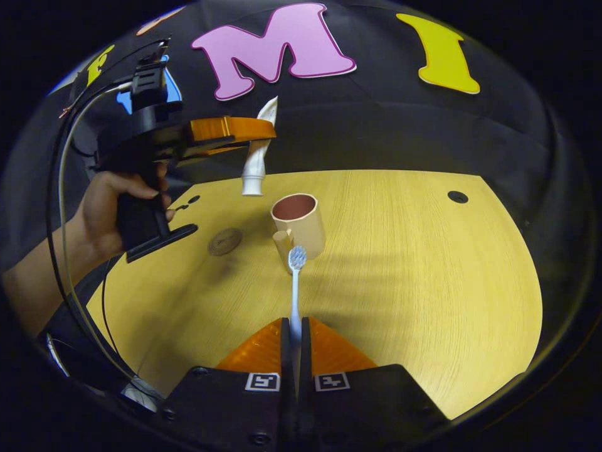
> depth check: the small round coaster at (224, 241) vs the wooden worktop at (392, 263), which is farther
the small round coaster
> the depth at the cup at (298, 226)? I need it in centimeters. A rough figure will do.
30 centimeters
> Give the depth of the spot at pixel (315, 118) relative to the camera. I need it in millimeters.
439 millimeters
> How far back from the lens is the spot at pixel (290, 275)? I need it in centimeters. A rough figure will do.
34 centimeters
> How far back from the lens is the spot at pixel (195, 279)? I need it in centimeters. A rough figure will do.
37 centimeters
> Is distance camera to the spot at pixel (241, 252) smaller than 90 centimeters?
yes
